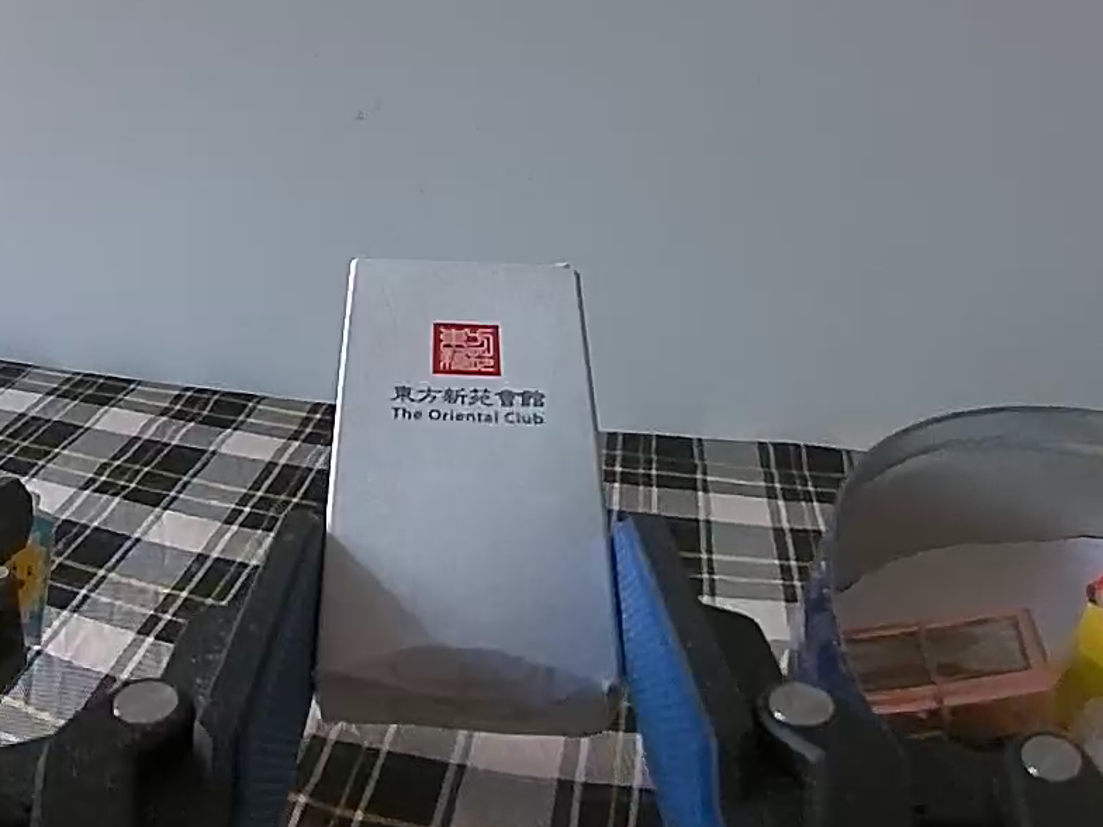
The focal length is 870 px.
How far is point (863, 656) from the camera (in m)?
0.199
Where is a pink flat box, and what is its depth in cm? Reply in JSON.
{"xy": [947, 654], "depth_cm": 18.5}
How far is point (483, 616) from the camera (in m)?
0.105
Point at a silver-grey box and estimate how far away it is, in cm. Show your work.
Location: (463, 487)
Edge pixels: (327, 493), (606, 502)
Span in pixels = √((606 - 327)² + (502 - 493)²) = 279 px
Actual span ≈ 3.9 cm
Depth = focal length × actual span / span in pixels = 870 × 3.9 / 279 = 12.2 cm
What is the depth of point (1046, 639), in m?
0.231
